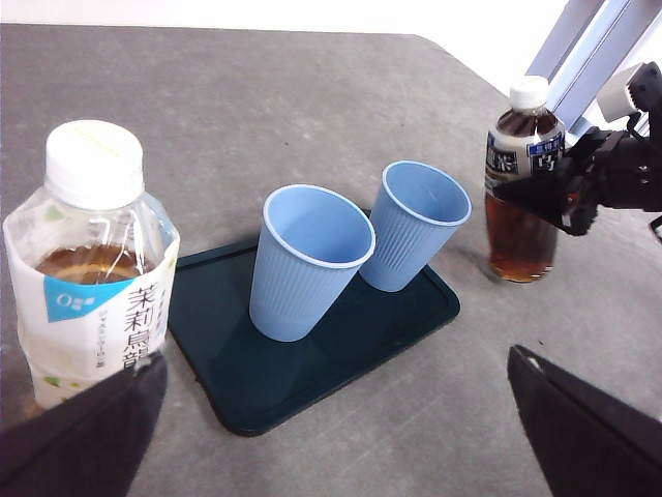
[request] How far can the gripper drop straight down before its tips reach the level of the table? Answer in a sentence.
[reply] The tool tip's height over the table is 22.1 cm.
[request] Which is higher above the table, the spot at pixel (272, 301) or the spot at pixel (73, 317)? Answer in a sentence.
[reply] Of the spot at pixel (272, 301) and the spot at pixel (73, 317), the spot at pixel (73, 317) is higher.
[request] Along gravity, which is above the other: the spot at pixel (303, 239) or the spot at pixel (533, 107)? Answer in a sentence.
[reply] Of the spot at pixel (303, 239) and the spot at pixel (533, 107), the spot at pixel (533, 107) is higher.
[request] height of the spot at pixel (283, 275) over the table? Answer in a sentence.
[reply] The spot at pixel (283, 275) is 8.5 cm above the table.
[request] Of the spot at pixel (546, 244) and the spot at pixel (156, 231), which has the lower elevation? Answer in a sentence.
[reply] The one that's lower is the spot at pixel (546, 244).
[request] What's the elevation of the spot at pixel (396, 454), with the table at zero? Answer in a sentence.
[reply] Relative to the table, the height of the spot at pixel (396, 454) is 0.0 cm.
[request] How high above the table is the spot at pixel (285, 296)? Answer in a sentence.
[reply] Measured up from the table, the spot at pixel (285, 296) is at 6.5 cm.
